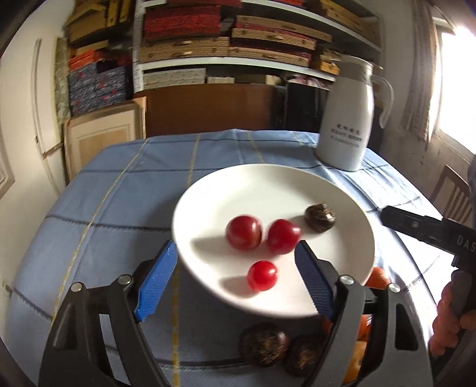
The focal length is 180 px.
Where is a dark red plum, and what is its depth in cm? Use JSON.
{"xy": [244, 232], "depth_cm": 17.8}
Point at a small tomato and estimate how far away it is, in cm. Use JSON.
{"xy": [263, 275], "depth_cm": 14.3}
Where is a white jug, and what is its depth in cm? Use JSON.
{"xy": [347, 118], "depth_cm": 34.4}
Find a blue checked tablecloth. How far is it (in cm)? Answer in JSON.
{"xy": [119, 193], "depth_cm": 28.3}
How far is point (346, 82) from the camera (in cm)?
31.2
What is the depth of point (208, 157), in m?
0.410
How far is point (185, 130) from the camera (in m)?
1.053
